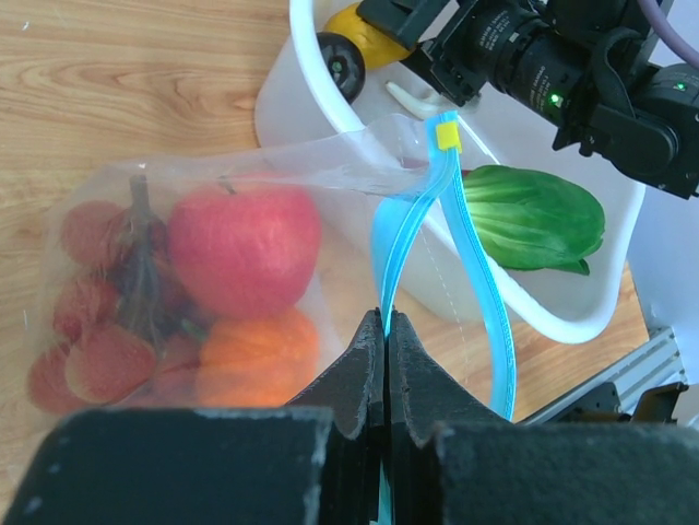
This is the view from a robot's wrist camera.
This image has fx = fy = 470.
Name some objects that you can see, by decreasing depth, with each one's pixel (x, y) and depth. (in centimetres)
1. white plastic bin: [298, 100]; 30.0 cm
2. orange pumpkin: [267, 362]; 24.1 cm
3. red apple: [252, 253]; 22.6 cm

